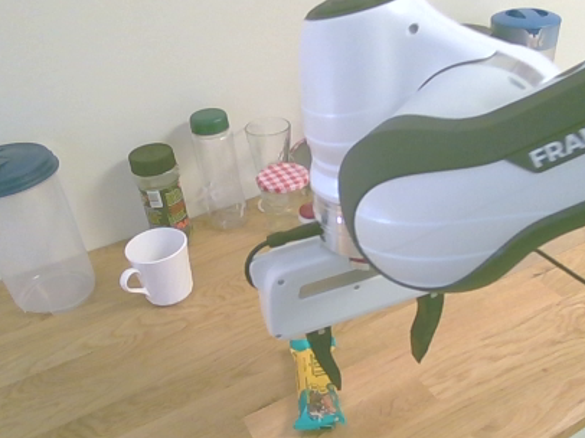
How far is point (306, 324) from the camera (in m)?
0.470
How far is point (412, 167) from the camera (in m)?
0.258
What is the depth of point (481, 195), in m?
0.249
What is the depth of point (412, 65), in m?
0.338
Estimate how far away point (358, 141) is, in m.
0.363
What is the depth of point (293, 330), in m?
0.469
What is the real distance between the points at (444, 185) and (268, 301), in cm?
22.4
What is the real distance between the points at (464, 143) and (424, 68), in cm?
11.3
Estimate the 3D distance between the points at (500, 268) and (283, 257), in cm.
20.2
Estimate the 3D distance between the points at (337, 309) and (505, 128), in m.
0.262
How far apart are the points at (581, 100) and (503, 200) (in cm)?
5.1
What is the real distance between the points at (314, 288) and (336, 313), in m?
0.034
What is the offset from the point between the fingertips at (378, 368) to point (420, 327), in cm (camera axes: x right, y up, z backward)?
3.6, 4.4, 3.1
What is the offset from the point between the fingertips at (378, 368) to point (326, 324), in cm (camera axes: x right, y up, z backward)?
-5.2, 5.1, 7.2
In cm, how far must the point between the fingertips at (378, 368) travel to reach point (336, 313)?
11.5
